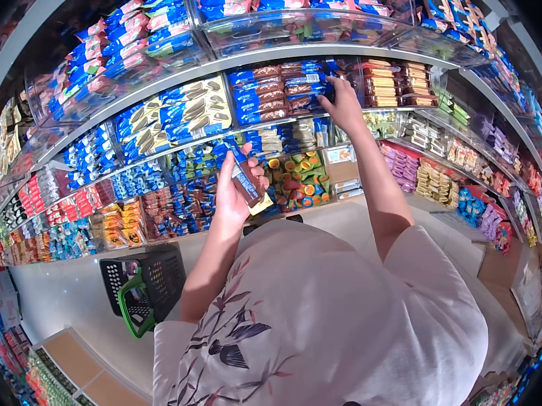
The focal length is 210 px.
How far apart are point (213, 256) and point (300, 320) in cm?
22.4

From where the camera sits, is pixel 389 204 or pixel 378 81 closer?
pixel 389 204

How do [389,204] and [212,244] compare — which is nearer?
[389,204]

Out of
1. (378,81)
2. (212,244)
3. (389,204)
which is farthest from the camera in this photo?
(378,81)

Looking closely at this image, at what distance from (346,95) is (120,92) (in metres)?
0.41

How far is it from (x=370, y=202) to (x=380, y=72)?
0.35 meters

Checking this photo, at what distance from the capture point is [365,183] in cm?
36.1

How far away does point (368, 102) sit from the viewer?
41.5 cm

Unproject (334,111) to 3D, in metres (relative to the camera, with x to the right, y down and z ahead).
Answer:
(0.124, -0.180, 0.365)

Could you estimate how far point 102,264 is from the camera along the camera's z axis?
936 mm

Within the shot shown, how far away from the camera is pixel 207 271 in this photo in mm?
350

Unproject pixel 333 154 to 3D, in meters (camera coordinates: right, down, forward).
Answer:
(0.289, -0.223, 0.920)

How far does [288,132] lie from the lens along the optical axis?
27.19 inches

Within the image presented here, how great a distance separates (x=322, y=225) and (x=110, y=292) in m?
1.48

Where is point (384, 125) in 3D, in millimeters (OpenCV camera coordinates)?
(436, -298, 673)

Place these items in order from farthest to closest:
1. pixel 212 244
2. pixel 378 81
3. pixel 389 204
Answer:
1. pixel 378 81
2. pixel 212 244
3. pixel 389 204

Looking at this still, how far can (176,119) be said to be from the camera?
378mm

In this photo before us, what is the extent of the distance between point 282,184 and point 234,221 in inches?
23.13

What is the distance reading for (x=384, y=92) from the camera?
1.334ft

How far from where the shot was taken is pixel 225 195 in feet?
1.16

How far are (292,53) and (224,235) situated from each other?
384 millimetres

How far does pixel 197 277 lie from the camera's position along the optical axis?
0.35 m
